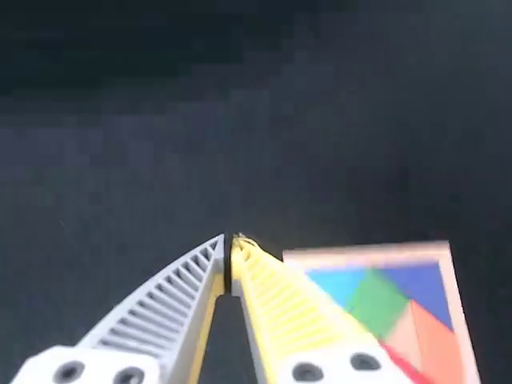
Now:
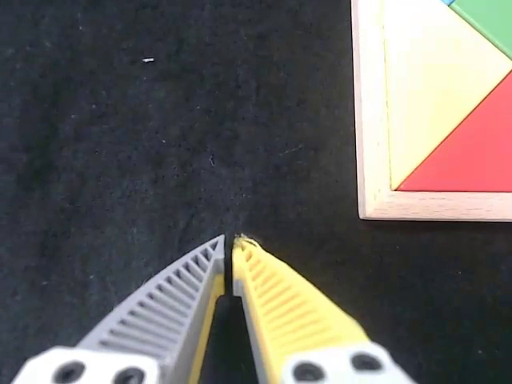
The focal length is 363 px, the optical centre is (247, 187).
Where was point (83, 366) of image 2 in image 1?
on the gripper
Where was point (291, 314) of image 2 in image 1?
moved
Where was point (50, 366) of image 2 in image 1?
on the gripper
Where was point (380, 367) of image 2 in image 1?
on the gripper
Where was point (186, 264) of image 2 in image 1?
on the gripper
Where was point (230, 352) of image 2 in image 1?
out of view
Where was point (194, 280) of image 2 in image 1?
on the gripper
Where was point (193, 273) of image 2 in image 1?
on the gripper
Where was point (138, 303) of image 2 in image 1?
on the gripper
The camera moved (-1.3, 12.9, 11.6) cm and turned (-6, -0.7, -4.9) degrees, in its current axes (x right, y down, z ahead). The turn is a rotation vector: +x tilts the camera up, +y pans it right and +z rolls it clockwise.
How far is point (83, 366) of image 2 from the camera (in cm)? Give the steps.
In image 1: it moves with the camera, so can't triangulate
Estimated depth ≈ 7.1 cm
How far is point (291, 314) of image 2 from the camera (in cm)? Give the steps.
In image 1: it moved, so can't triangulate
Estimated depth ≈ 9.1 cm
